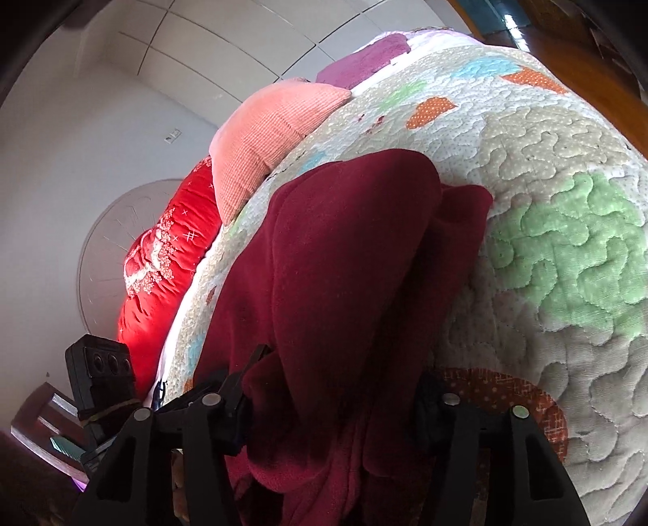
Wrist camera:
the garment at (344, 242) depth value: 96 mm
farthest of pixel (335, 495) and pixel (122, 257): Pixel (122, 257)
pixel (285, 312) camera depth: 97 mm
